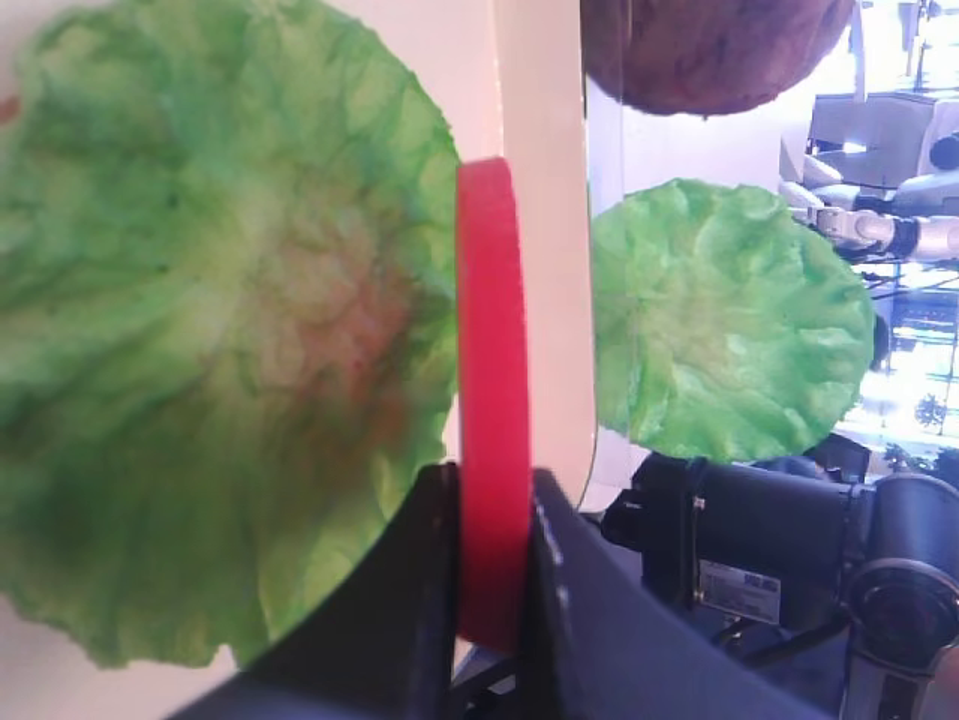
- the held tomato slice at (x=492, y=405) overall length: 7.1 centimeters.
- the held tomato slice at (x=492, y=405) camera distance: 9.5 centimeters.
